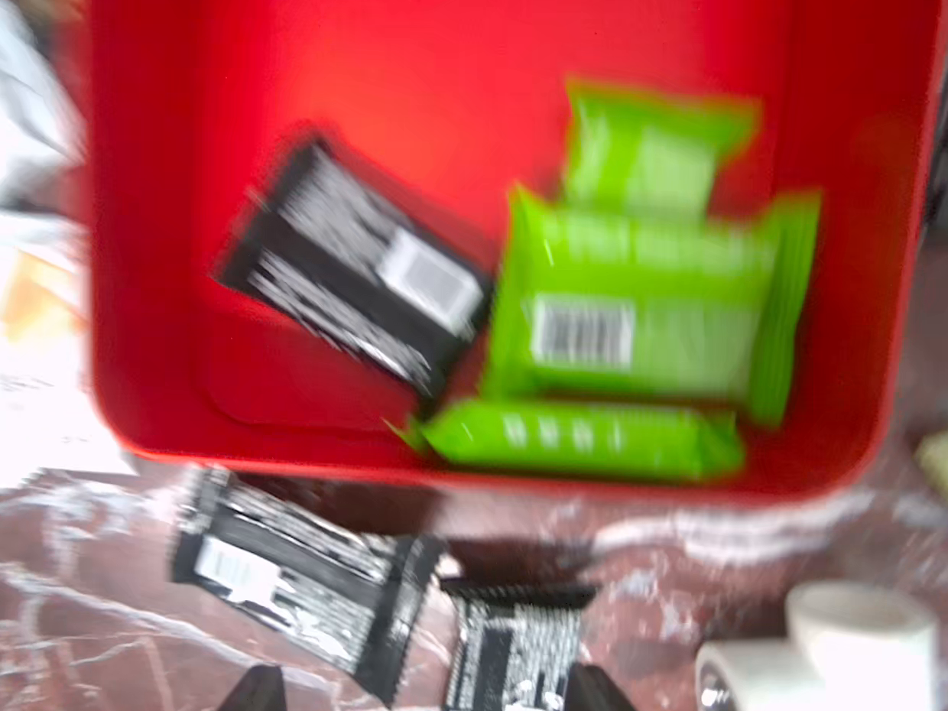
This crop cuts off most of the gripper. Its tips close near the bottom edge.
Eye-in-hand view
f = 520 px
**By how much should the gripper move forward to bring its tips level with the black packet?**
2.0 inches

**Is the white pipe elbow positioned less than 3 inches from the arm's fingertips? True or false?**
false

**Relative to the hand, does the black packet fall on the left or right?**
right

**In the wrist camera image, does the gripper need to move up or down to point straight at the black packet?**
down

